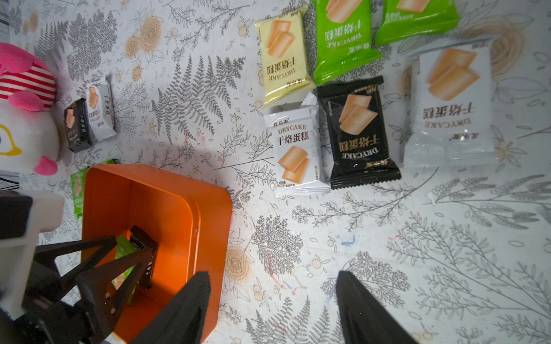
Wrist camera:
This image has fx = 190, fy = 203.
the box at (166, 208) depth estimate	270mm
the surface at (189, 57) camera range	246mm
the surface at (292, 71) camera distance	182mm
depth to the surface at (75, 186)	336mm
